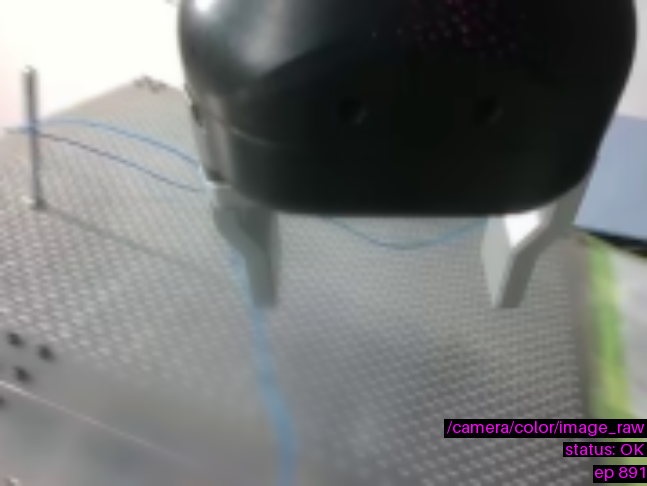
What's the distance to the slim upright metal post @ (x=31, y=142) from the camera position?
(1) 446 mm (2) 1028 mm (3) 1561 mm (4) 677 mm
4
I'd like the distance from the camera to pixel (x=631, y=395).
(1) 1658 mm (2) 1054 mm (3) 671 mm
3
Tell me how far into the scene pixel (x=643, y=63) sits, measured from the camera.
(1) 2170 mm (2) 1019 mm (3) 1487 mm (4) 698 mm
3
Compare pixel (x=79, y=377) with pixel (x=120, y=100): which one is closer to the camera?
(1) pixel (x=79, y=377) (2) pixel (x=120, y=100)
1
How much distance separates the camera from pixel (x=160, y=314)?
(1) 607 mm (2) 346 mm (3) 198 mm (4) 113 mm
1
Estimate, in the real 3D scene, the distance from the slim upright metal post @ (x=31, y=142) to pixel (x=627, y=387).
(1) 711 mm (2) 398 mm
1
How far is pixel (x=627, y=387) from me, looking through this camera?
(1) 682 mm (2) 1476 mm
1
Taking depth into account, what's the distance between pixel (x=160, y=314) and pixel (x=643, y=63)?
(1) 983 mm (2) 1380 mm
2
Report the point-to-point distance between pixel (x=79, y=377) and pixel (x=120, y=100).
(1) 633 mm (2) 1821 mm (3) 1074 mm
1
